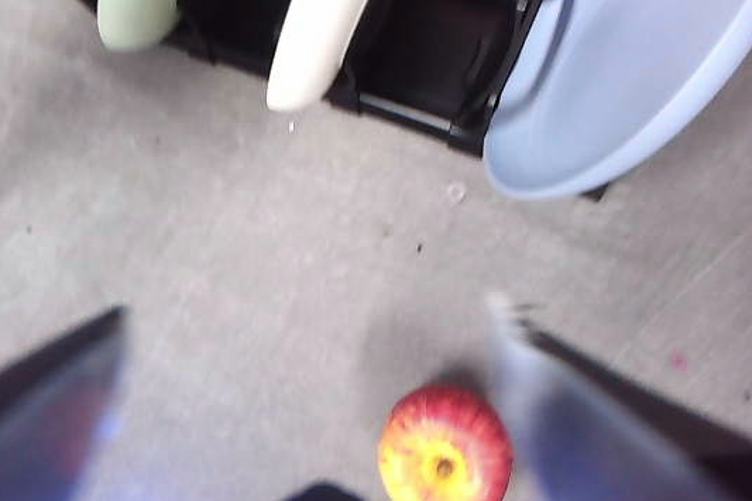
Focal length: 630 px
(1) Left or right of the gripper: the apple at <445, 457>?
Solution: right
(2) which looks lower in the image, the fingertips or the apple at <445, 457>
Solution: the apple at <445, 457>
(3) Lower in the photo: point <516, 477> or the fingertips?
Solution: point <516, 477>
